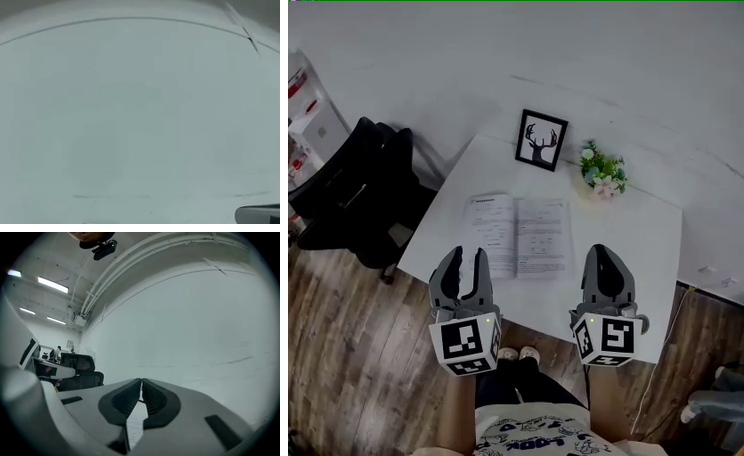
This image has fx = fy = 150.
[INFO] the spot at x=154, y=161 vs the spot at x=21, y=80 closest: spot at x=154, y=161
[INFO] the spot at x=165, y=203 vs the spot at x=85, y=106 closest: spot at x=165, y=203
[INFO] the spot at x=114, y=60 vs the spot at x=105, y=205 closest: spot at x=105, y=205
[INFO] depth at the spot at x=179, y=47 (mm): 981
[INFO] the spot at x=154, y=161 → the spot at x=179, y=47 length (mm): 717
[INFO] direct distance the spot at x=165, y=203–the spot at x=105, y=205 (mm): 247
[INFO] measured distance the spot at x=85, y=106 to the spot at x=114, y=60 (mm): 322
